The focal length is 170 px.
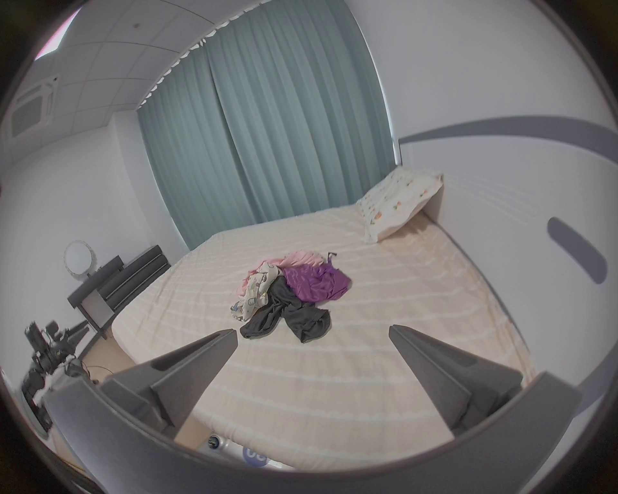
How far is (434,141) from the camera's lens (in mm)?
534

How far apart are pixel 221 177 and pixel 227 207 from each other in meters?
0.398

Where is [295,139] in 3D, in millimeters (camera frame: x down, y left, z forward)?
(-1055, 126, 1461)

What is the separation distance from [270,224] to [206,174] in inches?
50.30

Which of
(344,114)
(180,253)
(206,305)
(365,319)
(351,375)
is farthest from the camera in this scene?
(180,253)

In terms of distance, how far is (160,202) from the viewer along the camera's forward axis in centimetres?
217.6

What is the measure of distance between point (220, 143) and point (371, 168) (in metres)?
1.693

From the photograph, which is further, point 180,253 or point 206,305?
point 180,253

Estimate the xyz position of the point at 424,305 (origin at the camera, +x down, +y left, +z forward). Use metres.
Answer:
(0.161, -0.322, 0.390)

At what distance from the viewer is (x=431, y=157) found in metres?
0.599

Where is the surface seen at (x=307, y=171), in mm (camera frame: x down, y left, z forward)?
(-768, 12, 1604)

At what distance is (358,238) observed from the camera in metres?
0.821

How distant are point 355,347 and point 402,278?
0.280m

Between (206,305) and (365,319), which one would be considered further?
(206,305)

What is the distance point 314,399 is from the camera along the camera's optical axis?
274mm

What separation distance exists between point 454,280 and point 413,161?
29.41 inches

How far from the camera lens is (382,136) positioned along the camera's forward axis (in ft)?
4.201

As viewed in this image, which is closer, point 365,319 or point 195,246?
point 365,319

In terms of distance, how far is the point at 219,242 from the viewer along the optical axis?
149.7 centimetres

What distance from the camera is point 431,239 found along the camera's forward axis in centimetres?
60.5

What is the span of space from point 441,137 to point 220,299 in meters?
1.153

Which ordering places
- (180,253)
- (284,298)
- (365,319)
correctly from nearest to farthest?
(365,319)
(284,298)
(180,253)

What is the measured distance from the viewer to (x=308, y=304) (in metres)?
0.498
